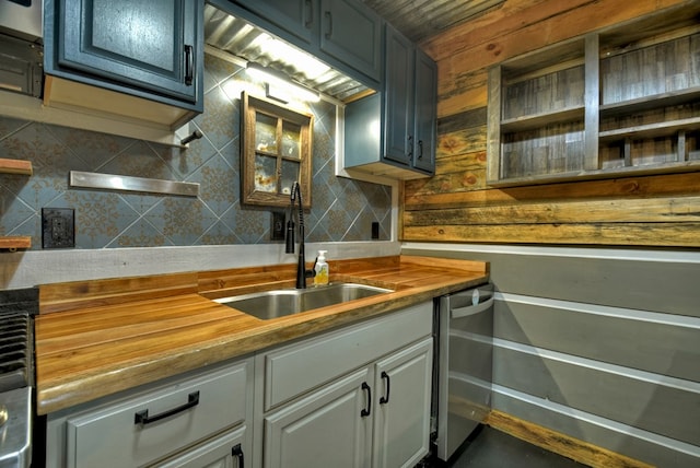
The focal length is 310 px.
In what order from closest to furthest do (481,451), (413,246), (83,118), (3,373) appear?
(3,373), (83,118), (481,451), (413,246)

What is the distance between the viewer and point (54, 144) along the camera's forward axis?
107 centimetres

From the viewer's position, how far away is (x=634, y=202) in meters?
1.56

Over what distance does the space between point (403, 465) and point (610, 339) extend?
4.15 ft

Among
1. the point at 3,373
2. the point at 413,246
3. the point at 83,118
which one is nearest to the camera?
the point at 3,373

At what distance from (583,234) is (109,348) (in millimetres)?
2115

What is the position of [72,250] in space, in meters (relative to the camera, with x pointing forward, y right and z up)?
(1.10, -0.98, -0.06)

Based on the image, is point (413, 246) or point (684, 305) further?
point (413, 246)

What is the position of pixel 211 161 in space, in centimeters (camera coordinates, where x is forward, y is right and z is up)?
(144, -65, 34)

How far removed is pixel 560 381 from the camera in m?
1.80

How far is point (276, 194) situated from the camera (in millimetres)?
1667

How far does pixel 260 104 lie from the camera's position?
5.23 ft

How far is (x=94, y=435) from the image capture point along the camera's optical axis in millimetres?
607

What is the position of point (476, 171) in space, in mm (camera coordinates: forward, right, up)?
(2104, 859, 428)

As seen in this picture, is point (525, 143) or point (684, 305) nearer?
point (684, 305)

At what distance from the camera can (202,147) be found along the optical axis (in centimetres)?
141

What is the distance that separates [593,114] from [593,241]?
0.66 meters

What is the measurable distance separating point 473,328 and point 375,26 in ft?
5.87

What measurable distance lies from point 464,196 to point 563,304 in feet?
2.91

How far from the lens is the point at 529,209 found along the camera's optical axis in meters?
1.89

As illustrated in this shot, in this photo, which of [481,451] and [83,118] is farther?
[481,451]

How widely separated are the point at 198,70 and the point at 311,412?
48.5 inches

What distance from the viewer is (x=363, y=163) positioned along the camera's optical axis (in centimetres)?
192
